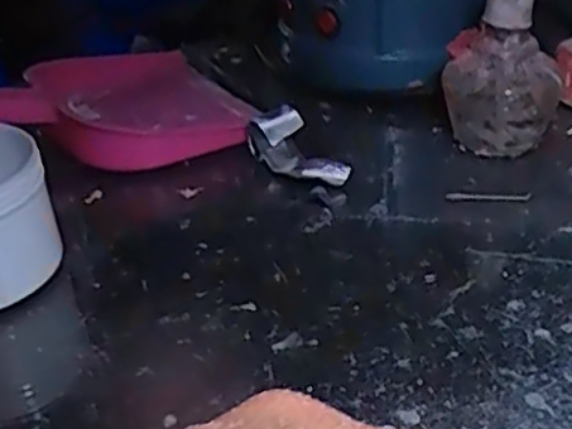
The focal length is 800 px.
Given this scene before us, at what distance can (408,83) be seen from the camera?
57.0cm

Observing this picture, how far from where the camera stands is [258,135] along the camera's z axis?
1.668 feet

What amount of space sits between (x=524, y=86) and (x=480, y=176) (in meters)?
0.059

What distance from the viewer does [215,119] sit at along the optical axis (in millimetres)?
567

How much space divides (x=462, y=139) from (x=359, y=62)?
106mm

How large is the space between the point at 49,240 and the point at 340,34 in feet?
0.884

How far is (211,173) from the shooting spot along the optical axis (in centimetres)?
50.5

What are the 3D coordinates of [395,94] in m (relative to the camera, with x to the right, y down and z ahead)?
(0.079, -0.086, 0.572)

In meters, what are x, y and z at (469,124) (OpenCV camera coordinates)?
(0.117, -0.058, 0.505)

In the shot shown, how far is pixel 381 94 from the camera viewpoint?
57.7 centimetres

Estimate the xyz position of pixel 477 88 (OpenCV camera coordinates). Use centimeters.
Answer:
(11.4, -7.5, 47.0)

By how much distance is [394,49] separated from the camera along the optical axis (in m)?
0.567

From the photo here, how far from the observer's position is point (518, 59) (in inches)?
18.66

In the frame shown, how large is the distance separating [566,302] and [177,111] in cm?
31.2

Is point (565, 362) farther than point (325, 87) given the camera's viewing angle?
No

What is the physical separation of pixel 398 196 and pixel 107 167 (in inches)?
7.14

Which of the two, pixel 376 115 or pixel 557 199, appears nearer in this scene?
pixel 557 199

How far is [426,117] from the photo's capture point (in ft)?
1.795

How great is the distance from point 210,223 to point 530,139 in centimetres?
20.7

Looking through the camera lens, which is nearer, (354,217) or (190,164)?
(354,217)

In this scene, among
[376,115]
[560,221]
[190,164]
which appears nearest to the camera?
[560,221]

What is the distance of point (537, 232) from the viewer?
1.386 ft

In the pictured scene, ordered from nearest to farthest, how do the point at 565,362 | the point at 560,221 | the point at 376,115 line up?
the point at 565,362, the point at 560,221, the point at 376,115
